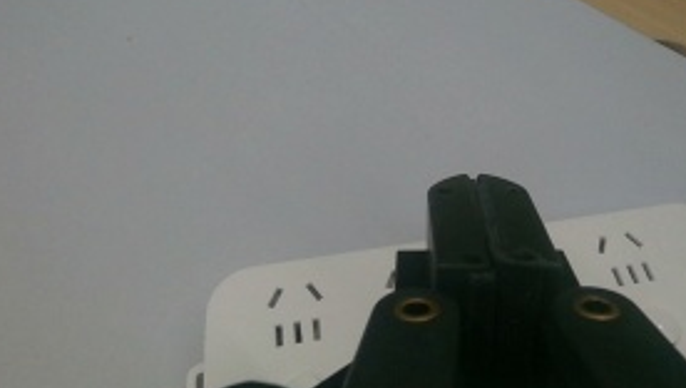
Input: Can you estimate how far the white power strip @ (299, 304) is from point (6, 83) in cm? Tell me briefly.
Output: Going straight from point (6, 83) to the white power strip @ (299, 304) covers 22.1 centimetres.
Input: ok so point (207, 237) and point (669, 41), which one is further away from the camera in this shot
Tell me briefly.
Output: Of the two, point (207, 237) and point (669, 41), the farther is point (669, 41).
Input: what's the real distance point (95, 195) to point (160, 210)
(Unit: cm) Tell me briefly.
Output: Going straight from point (95, 195) to point (160, 210) covers 3.2 centimetres.
